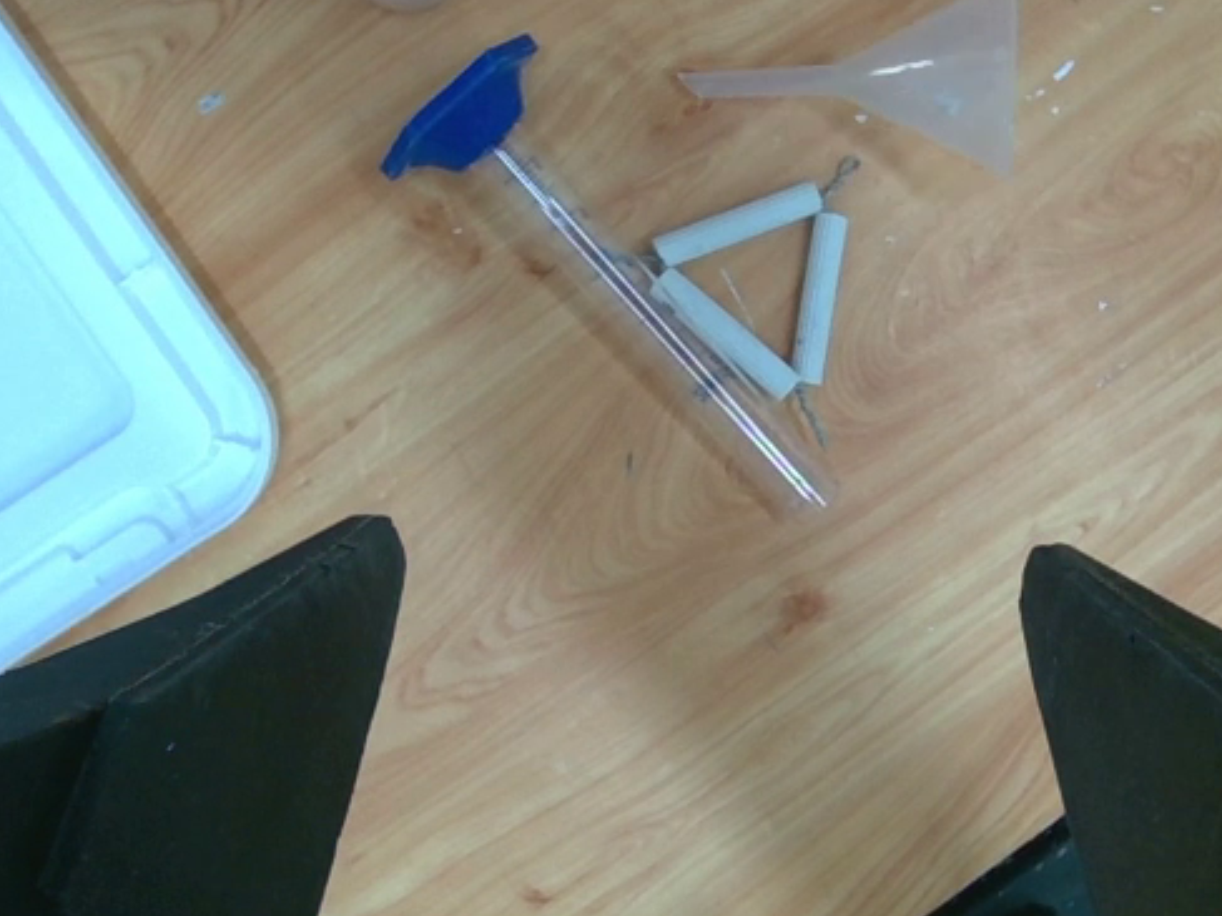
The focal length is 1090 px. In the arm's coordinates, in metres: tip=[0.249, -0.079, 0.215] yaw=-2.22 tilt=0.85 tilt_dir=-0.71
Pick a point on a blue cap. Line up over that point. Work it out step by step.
Blue cap: at (467, 119)
Where the gripper would land: (666, 458)
Offset right in the picture ≈ -0.059 m
Offset up in the picture ≈ 0.096 m
Picture right, in the arm's axes = (cos(yaw), sin(yaw)) = (cos(-2.22), sin(-2.22)) = (-0.605, -0.797)
Picture up, in the arm's axes = (-sin(yaw), cos(yaw)) = (0.797, -0.605)
Move = offset right · picture right + offset up · picture up = -0.059 · (-0.605, -0.797) + 0.096 · (0.797, -0.605) = (0.112, -0.011) m
Goal = tip + move = (0.249, -0.079) + (0.112, -0.011) = (0.361, -0.090) m
Length of the move = √(0.112² + (-0.011)²) = 0.113 m
Lined up before the move (within 0.02 m)? 0.113 ≥ 0.02, so no
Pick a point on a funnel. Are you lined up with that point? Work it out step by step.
Funnel: at (932, 79)
Where the gripper would land: (666, 458)
Offset right in the picture ≈ 0.083 m
Offset up in the picture ≈ 0.125 m
Picture right, in the arm's axes = (cos(yaw), sin(yaw)) = (cos(-2.22), sin(-2.22)) = (-0.605, -0.797)
Picture up, in the arm's axes = (-sin(yaw), cos(yaw)) = (0.797, -0.605)
Move = offset right · picture right + offset up · picture up = 0.083 · (-0.605, -0.797) + 0.125 · (0.797, -0.605) = (0.049, -0.142) m
Goal = tip + move = (0.249, -0.079) + (0.049, -0.142) = (0.298, -0.221) m
Length of the move = √(0.049² + (-0.142)²) = 0.150 m
Lined up (within 0.02 m)? 0.150 ≥ 0.02, so no
